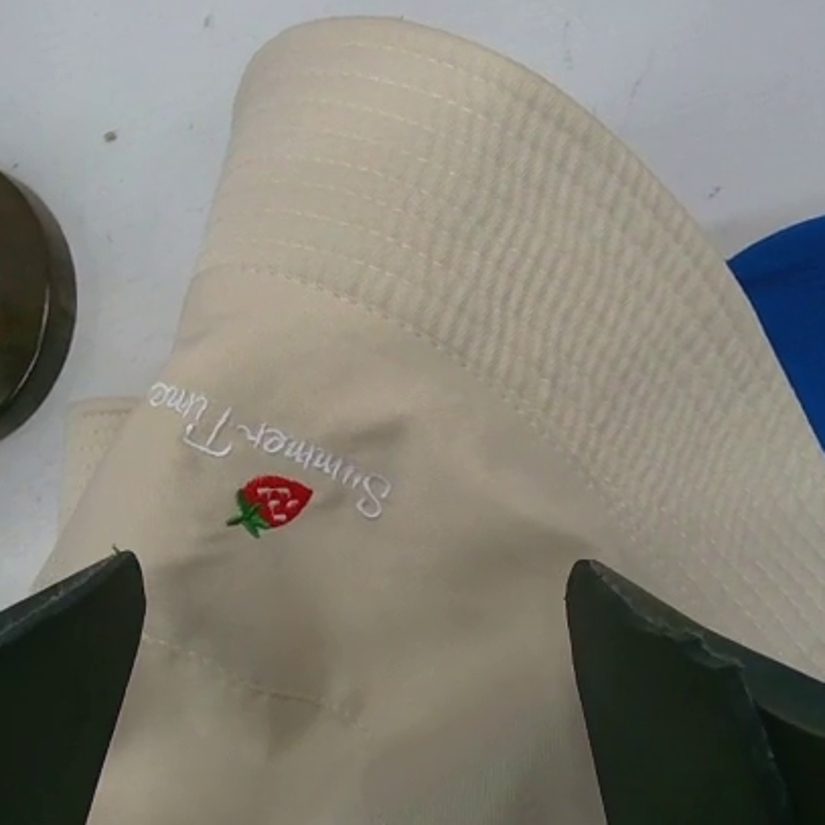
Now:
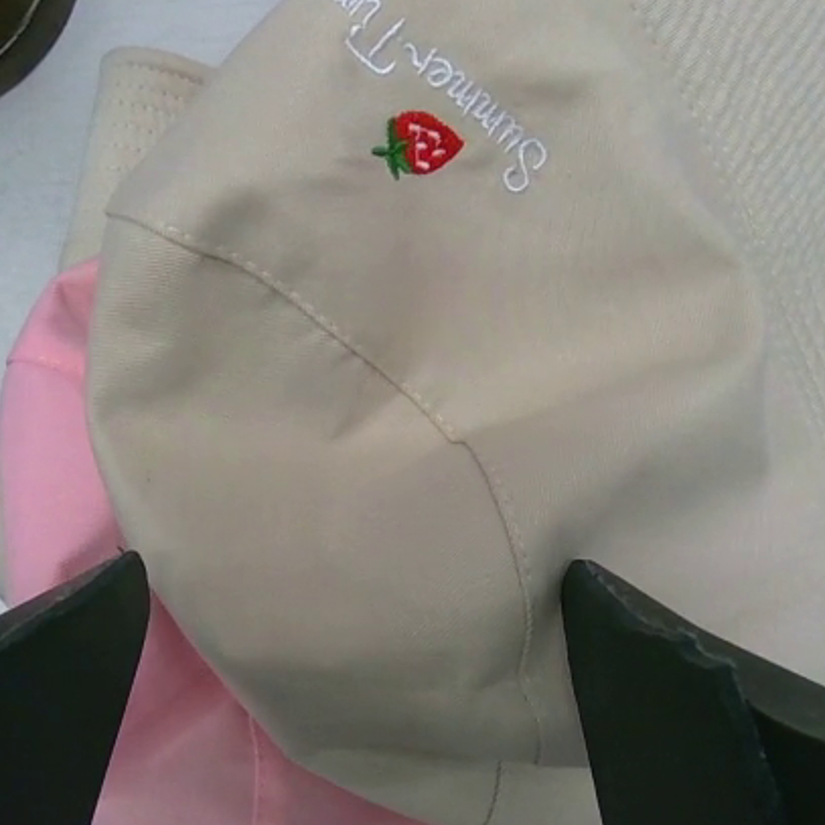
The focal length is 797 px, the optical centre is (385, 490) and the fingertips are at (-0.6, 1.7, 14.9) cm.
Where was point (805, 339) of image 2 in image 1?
[704, 578]
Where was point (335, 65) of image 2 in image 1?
[177, 462]
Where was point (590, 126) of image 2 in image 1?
[423, 451]
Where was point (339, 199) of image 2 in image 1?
[208, 568]
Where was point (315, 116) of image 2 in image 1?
[168, 508]
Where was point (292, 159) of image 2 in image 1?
[156, 549]
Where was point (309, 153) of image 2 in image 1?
[169, 540]
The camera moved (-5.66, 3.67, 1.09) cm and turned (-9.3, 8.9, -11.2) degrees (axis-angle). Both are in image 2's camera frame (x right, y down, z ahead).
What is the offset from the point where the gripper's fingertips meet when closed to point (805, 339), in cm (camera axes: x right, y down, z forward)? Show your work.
Same point in image 1: (704, 578)
Lens distortion: small
Without the rotation = (704, 578) rotated by (9.3, -8.9, 11.2) degrees = (557, 493)
Disparity in x = 557 - 805 = -248 px
Pixels from centre = 557 - 385 = 172 px
Depth = (focal length * move right - pixels from centre * move ahead) / disparity = (797 * (-5.66) - 172 * 1.09) / (-248) = (-4511.02 - 187.48) / (-248) = -4698.5 / (-248) = 18.9 cm
Right of the camera = (x - centre x) * depth / focal length = (805 - 385) * 18.9 / 797 = 10.0 cm
Down from the camera = (y - centre y) * depth / focal length = (339 - 490) * 18.9 / 797 = -3.6 cm
Offset = (right, down, depth) - fingertips = (10.0, -3.6, 18.9) - (-0.6, 1.7, 14.9) = (10.6, -5.3, 4.0) cm
Would the fingertips close on that exact spot? no
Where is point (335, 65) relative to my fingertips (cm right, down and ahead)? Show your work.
Same point in image 1: (177, 462)
Lens distortion: small
Without the rotation = (177, 462) rotated by (9.3, -8.9, 11.2) degrees = (55, 270)
Disparity in x = 55 - 335 = -280 px
Pixels from centre = 55 - 385 = -330 px
Depth = (focal length * move right - pixels from centre * move ahead) / disparity = (797 * (-5.66) - (-330) * 1.09) / (-280) = (-4511.02 - (-359.7)) / (-280) = -4151.32 / (-280) = 14.8 cm
Right of the camera = (x - centre x) * depth / focal length = (335 - 385) * 14.8 / 797 = -0.9 cm
Down from the camera = (y - centre y) * depth / focal length = (65 - 490) * 14.8 / 797 = -7.9 cm
Offset = (right, down, depth) - fingertips = (-0.9, -7.9, 14.8) - (-0.6, 1.7, 14.9) = (-0.3, -9.6, -0.1) cm
Would the fingertips close on that exact spot? no
